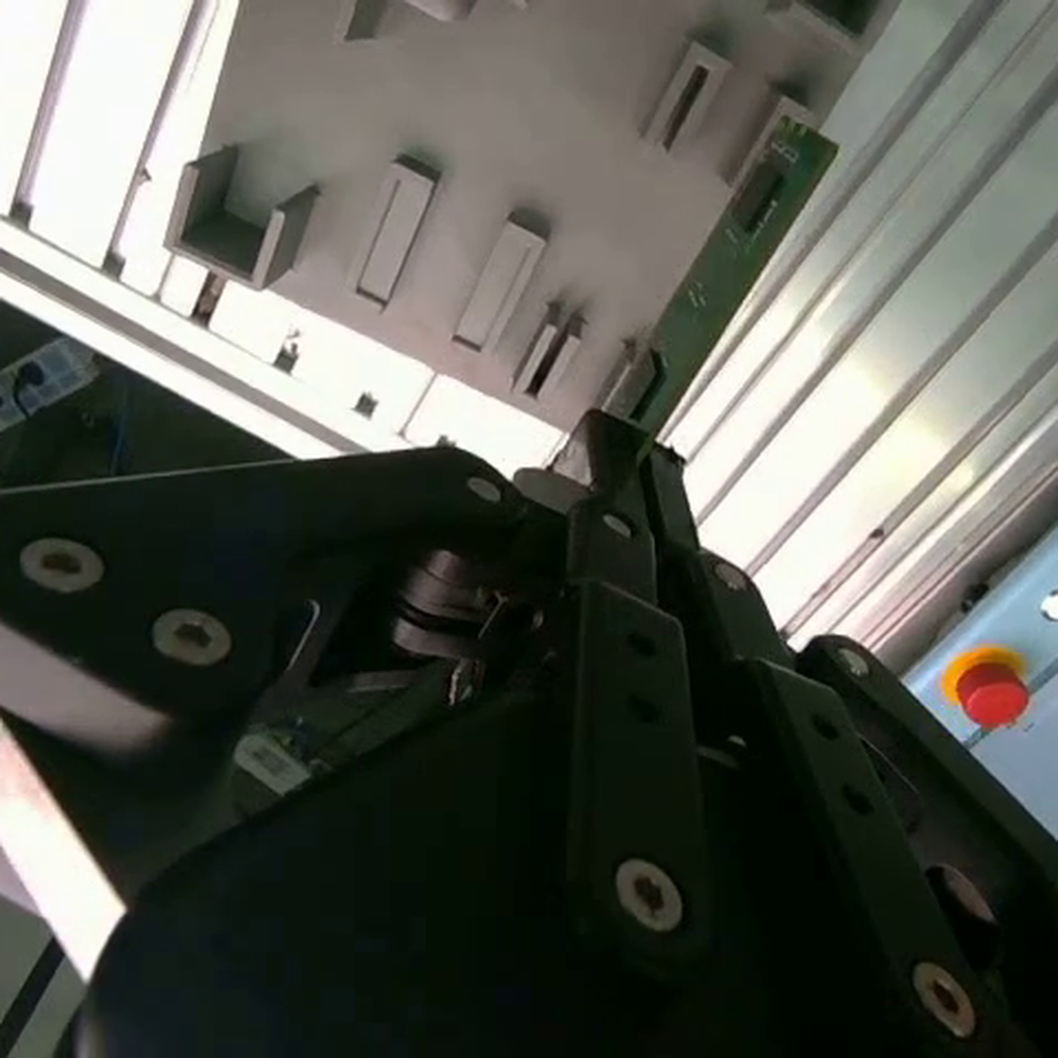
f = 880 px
To reach the red button, which way would the grey holder at x=241, y=252 need to slide across the image, right or left?
Answer: right
Does the red button measure over 40 mm across?
Answer: no
Picture-wise, does getting the red button to the grey holder at x=241, y=252 require moving it down or up?
Answer: up
